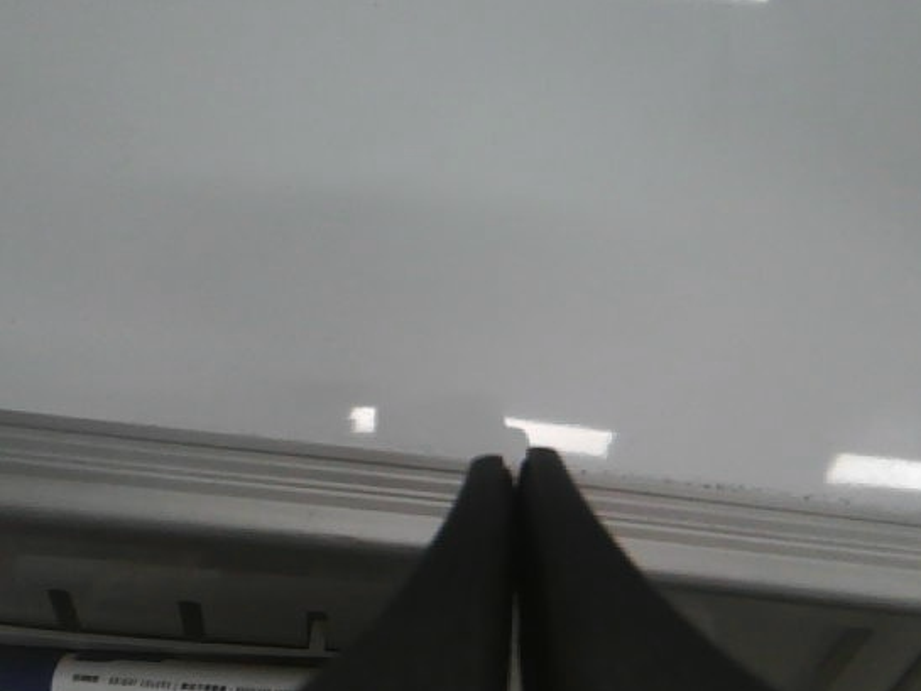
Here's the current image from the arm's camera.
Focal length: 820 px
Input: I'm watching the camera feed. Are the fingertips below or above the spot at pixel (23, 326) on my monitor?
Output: below
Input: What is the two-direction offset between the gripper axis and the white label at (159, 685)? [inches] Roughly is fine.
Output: 4 inches to the left, then 6 inches down
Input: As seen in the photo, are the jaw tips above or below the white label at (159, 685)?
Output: above
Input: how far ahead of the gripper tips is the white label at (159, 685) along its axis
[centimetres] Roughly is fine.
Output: 11 centimetres
